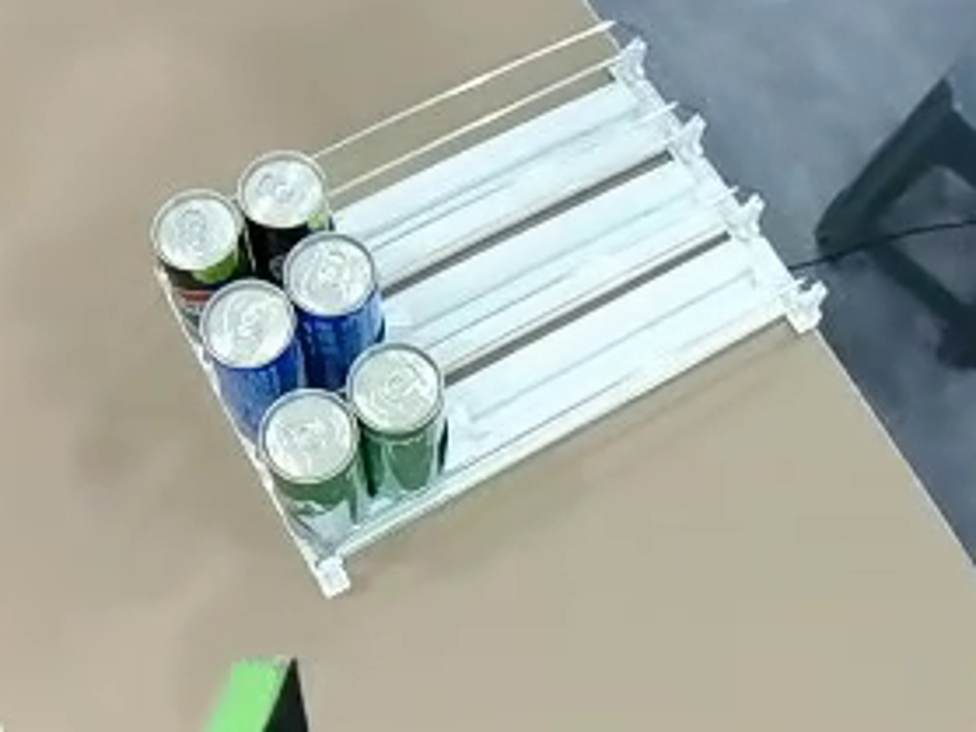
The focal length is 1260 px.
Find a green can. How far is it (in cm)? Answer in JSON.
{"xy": [397, 390], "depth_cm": 65.7}
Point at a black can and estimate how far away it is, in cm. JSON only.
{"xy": [281, 194], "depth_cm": 70.9}
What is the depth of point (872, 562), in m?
0.796
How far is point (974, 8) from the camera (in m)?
2.162
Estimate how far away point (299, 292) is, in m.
0.667
